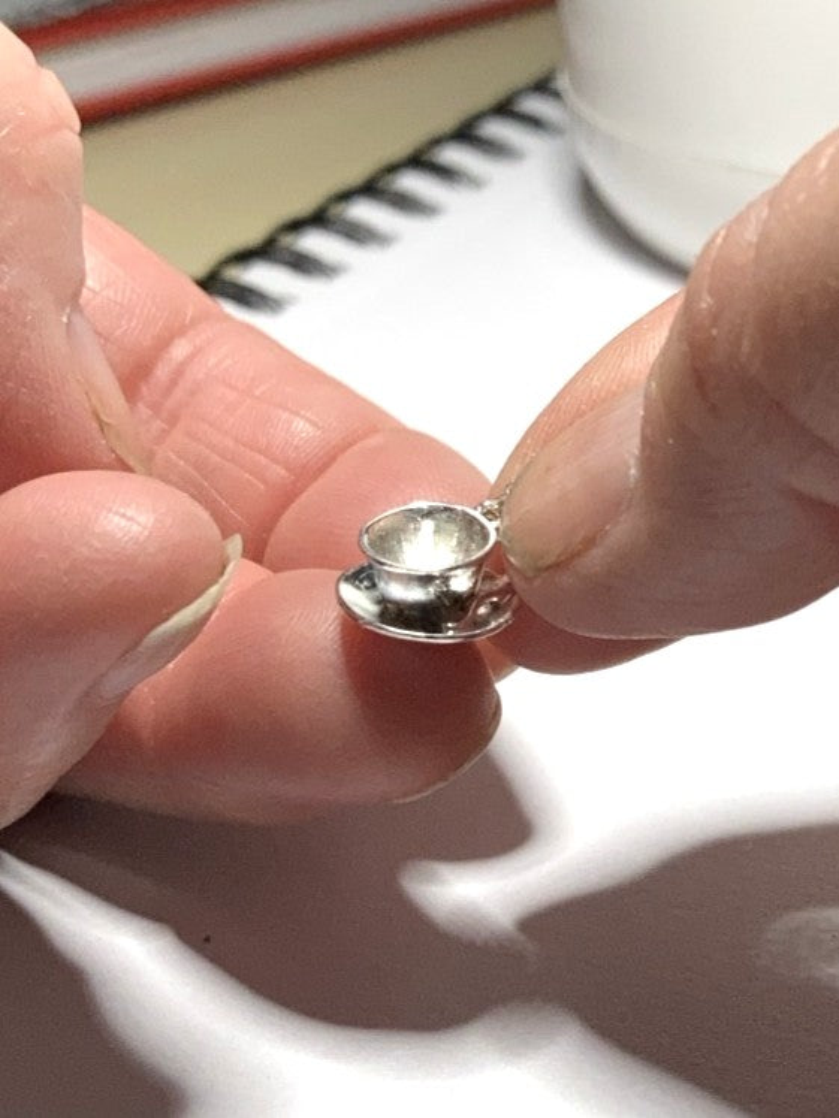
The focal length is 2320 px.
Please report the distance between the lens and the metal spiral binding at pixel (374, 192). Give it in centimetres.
about 30.3 cm

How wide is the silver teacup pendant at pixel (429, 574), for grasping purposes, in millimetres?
about 12 mm

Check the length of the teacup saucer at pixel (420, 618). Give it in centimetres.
about 1.3 cm

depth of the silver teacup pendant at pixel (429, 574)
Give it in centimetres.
about 16.8 cm

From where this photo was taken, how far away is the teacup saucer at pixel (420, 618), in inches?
about 6.7 in

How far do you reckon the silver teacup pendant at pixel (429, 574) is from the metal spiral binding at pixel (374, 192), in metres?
about 0.143 m

